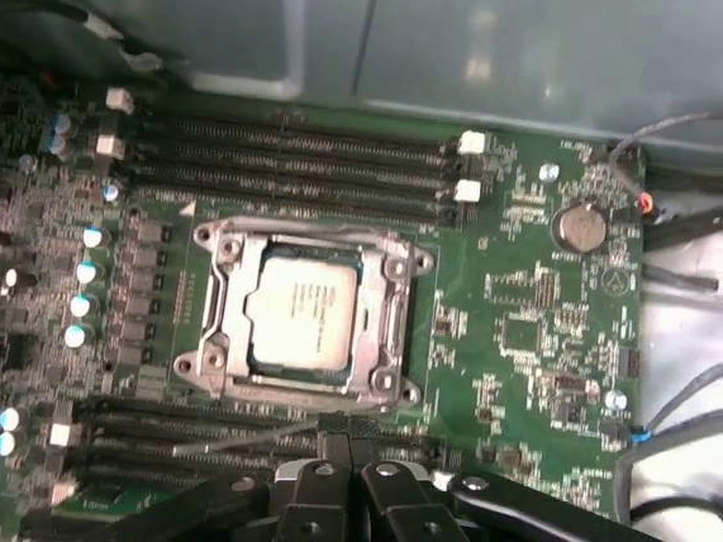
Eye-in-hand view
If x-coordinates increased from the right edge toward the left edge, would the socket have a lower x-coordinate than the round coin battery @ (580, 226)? no
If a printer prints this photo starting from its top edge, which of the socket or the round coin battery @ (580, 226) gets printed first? the round coin battery
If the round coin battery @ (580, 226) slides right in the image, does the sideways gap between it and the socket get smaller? no
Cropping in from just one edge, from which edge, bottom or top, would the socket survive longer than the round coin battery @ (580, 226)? top
